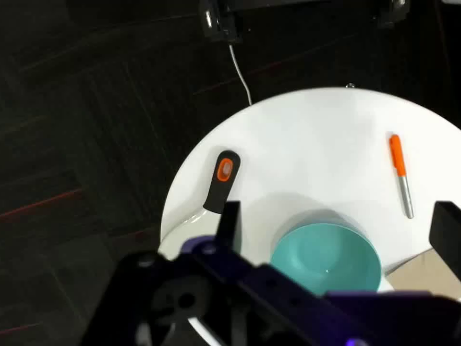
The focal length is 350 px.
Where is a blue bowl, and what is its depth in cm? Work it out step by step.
Pixel: (324, 255)
Edge pixels: (271, 263), (377, 254)
Apparent size = √((377 - 271)² + (263 - 254)²) = 106 px
True size ≈ 17.9 cm
Distance from the camera = focal length · true size / apparent size = 350 · 17.9 / 106 = 59.1 cm
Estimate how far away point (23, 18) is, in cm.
127.0
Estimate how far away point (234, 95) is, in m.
1.25
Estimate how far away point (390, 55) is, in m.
1.15
